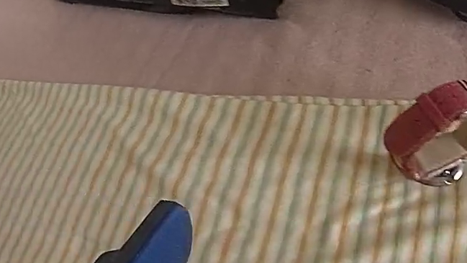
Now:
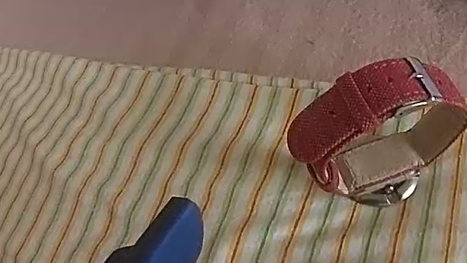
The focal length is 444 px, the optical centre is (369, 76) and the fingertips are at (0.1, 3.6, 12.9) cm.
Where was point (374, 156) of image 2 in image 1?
[433, 151]
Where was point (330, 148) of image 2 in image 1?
[416, 145]
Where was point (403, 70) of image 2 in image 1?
[460, 89]
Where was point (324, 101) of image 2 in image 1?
[410, 114]
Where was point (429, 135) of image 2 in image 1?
out of view
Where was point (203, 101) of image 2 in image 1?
[296, 120]
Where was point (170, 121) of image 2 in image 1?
[272, 138]
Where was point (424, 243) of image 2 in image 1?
out of view
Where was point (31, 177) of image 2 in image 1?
[151, 191]
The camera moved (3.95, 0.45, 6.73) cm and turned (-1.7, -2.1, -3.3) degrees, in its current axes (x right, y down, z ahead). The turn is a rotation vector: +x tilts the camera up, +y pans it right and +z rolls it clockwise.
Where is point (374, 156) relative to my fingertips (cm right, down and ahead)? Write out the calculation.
Match in image 1: (433, 151)
Lens distortion: small
With the camera's turn undone = (433, 151) rotated by (1.7, 2.1, 3.3) degrees = (445, 142)
Parallax in x = 445 - 374 = 71 px
Pixels from centre = 445 - 369 = 76 px
Depth = (focal length · move right - pixels from centre · move ahead) / parallax = (444 · 3.95 - 76 · 6.73) / 71 = (1753.8 - 511.48) / 71 = 1242.32 / 71 = 17.5 cm
Right of the camera = (x - centre x) · depth / focal length = (374 - 369) · 17.5 / 444 = 0.2 cm
Down from the camera = (y - centre y) · depth / focal length = (156 - 76) · 17.5 / 444 = 3.2 cm
From the fingertips = (right, down, depth) - fingertips = (0.2, 3.2, 17.5) - (0.1, 3.6, 12.9) = (0.1, -0.4, 4.6) cm
Is that point where the fingertips would close? no
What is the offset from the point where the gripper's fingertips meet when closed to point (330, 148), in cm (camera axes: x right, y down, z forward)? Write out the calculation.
Match in image 1: (416, 145)
Lens distortion: small
With the camera's turn undone = (416, 145) rotated by (1.7, 2.1, 3.3) degrees = (429, 135)
Parallax in x = 429 - 330 = 99 px
Pixels from centre = 429 - 369 = 60 px
Depth = (focal length · move right - pixels from centre · move ahead) / parallax = (444 · 3.95 - 60 · 6.73) / 99 = (1753.8 - 403.8) / 99 = 1350 / 99 = 13.6 cm
Right of the camera = (x - centre x) · depth / focal length = (330 - 369) · 13.6 / 444 = -1.2 cm
Down from the camera = (y - centre y) · depth / focal length = (148 - 76) · 13.6 / 444 = 2.2 cm
From the fingertips = (right, down, depth) - fingertips = (-1.2, 2.2, 13.6) - (0.1, 3.6, 12.9) = (-1.3, -1.4, 0.7) cm
Is that point where the fingertips would close? maybe
